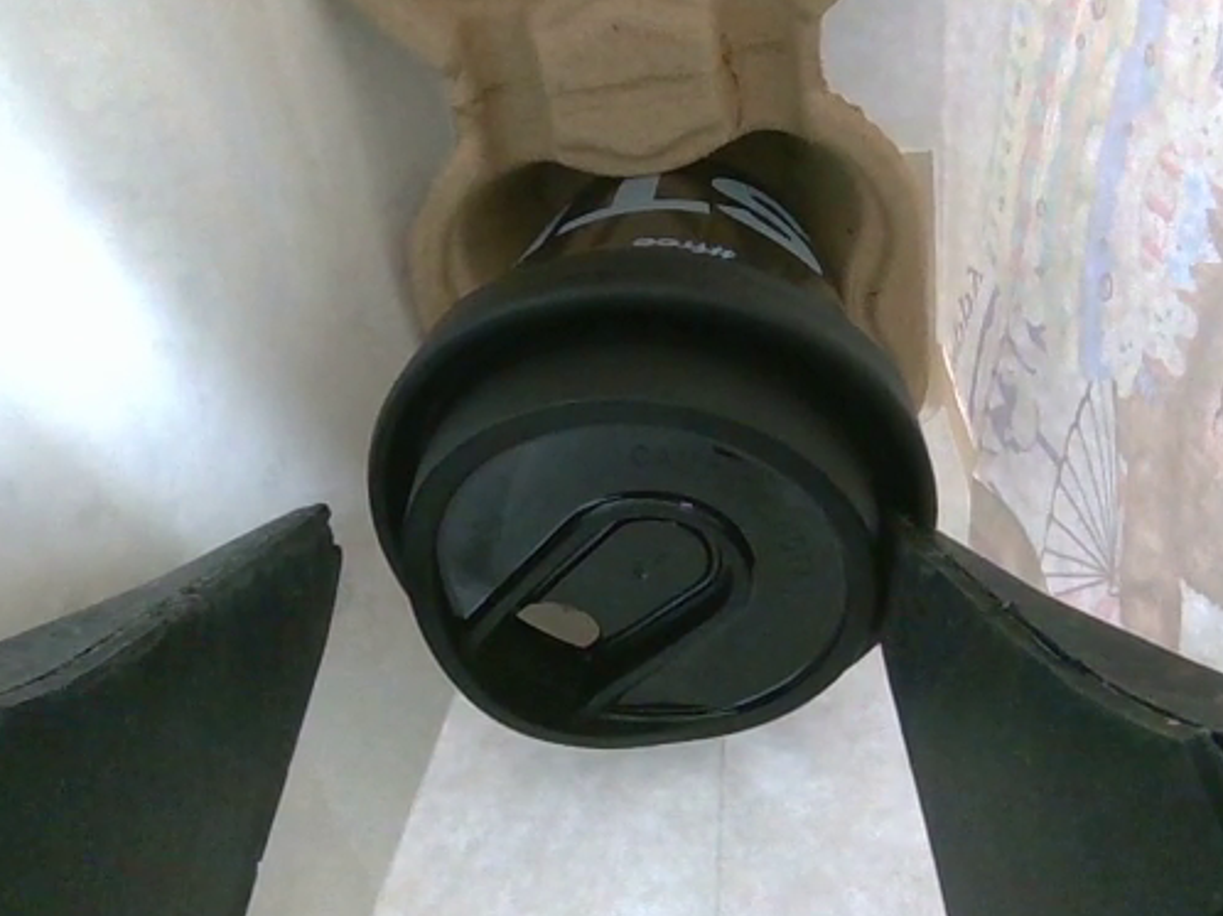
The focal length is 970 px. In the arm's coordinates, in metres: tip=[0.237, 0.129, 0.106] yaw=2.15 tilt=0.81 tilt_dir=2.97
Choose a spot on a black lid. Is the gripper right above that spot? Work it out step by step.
Black lid: at (644, 462)
Spot straight below the gripper: (598, 534)
Error right in the image ≈ -0.002 m
Error up in the image ≈ 0.018 m
Image right, in the arm's axes = (cos(yaw), sin(yaw)) = (cos(2.15), sin(2.15)) = (-0.547, 0.837)
Image up, in the arm's axes = (-sin(yaw), cos(yaw)) = (-0.837, -0.547)
Move = error right × image right + error up × image up = -0.002 × (-0.547, 0.837) + 0.018 × (-0.837, -0.547) = (-0.014, -0.012) m
Goal = tip + move = (0.237, 0.129) + (-0.014, -0.012) = (0.223, 0.117) m
Distance to move = √((-0.014)² + (-0.012)²) = 0.018 m
Lined up (within 0.02 m)? 0.018 < 0.02, so yes
